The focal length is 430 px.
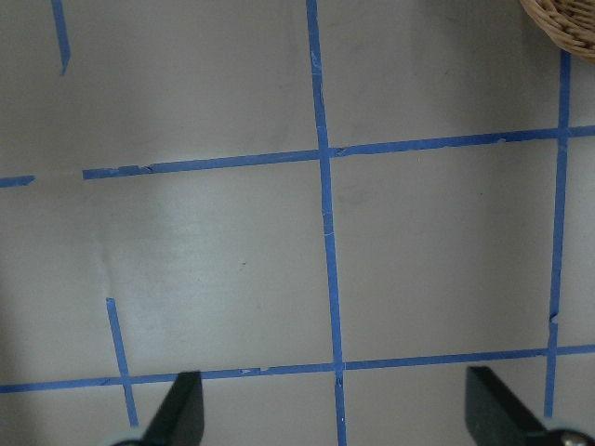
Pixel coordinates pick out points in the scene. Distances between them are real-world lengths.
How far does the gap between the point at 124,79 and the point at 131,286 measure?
0.708ft

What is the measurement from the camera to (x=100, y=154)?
17.32 inches

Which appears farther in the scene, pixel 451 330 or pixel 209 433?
pixel 209 433

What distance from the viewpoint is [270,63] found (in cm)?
41.6

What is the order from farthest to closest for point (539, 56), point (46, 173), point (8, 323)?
point (8, 323)
point (46, 173)
point (539, 56)

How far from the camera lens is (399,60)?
0.413 meters

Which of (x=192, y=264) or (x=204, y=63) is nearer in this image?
(x=204, y=63)

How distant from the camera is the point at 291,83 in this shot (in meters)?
0.420

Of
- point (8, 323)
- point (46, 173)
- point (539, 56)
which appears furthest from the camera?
point (8, 323)

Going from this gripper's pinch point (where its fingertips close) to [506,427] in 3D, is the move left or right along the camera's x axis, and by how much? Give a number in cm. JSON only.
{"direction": "right", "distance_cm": 4.4}

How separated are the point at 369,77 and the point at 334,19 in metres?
0.063

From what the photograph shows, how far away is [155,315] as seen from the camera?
1.569 ft

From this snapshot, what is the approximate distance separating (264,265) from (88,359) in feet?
0.764

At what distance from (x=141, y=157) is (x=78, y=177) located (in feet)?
0.233

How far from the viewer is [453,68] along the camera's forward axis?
0.414m

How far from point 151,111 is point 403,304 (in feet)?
1.081

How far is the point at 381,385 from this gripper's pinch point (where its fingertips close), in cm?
36.3

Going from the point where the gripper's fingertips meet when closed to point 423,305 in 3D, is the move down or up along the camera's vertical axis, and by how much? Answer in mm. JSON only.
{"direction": "down", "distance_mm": 31}

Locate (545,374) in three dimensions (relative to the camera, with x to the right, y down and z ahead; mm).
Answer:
(276, 171, 483)

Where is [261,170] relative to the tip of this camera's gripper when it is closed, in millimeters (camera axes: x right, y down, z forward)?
(-50, -111, 279)

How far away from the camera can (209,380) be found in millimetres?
495

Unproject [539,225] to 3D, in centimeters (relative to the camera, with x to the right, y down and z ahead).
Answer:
(24.8, 0.2, 44.6)

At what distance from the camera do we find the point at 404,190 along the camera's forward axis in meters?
0.441

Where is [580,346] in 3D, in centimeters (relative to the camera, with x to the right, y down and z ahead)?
(31.0, 13.6, 47.5)

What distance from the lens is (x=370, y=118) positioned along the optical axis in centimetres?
42.6

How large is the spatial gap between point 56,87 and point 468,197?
0.427 meters
